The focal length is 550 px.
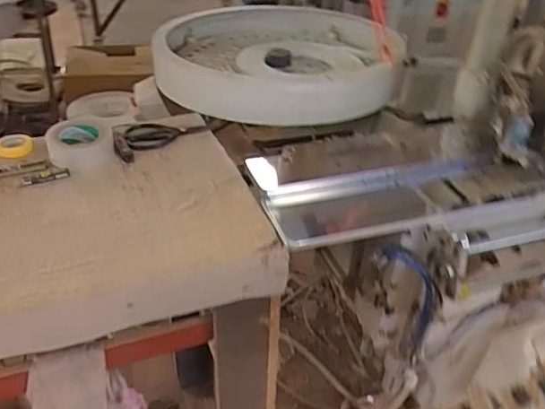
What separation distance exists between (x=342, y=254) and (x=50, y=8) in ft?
6.319

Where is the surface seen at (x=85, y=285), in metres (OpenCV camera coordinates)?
(-0.273, 0.118, 0.802)

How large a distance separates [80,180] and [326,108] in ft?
1.759

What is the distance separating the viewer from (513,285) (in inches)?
47.57

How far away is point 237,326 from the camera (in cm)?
95.5

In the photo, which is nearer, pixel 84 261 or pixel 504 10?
pixel 84 261

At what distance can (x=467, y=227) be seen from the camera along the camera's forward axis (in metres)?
1.000

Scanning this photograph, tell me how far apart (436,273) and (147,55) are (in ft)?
7.321

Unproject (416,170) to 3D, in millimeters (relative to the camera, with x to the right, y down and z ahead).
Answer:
(282, -66, 1075)

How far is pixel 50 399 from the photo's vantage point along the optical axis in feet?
2.895

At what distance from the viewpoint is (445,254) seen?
3.286ft

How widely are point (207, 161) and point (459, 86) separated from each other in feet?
2.111

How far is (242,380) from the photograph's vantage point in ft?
3.462

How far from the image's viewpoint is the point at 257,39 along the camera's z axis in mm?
1701

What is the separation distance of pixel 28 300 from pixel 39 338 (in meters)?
0.059

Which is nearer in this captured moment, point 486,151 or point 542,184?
point 542,184

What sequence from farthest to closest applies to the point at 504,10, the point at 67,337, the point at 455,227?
the point at 504,10 → the point at 455,227 → the point at 67,337

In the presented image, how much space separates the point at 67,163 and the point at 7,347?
15.03 inches

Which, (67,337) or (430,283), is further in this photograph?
(430,283)

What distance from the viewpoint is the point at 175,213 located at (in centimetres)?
95.1

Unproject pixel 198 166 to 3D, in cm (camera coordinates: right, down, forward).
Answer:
(-14.1, -7.3, 104.9)

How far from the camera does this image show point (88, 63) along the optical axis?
276.0cm

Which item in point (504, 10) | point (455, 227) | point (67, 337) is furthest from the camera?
point (504, 10)
